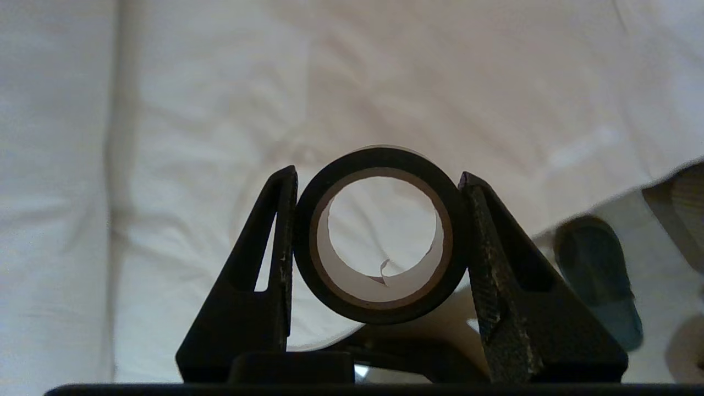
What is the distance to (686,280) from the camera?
2.004 ft

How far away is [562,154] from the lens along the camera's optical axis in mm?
188

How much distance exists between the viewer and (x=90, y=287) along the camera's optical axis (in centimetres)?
24.2

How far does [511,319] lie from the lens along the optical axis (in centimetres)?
7.8

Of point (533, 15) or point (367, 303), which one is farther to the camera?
point (533, 15)

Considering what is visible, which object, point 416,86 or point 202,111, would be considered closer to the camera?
point 416,86

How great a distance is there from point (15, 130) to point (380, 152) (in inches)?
7.68

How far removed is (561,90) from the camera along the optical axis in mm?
178

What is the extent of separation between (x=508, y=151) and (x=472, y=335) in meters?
0.63

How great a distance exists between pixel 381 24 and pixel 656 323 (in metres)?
0.76

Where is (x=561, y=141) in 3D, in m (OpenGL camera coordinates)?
(0.110, 0.031, -0.186)

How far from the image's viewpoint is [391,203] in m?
0.21

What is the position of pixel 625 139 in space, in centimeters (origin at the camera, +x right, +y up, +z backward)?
(14.3, 3.2, -18.4)

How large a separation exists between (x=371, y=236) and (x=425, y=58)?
107 mm

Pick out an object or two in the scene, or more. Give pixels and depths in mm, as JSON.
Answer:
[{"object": "pale floor", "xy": [660, 296], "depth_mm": 623}]

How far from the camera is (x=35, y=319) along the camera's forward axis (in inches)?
8.63

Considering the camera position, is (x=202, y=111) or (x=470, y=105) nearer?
(x=470, y=105)

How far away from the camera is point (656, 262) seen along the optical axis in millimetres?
616
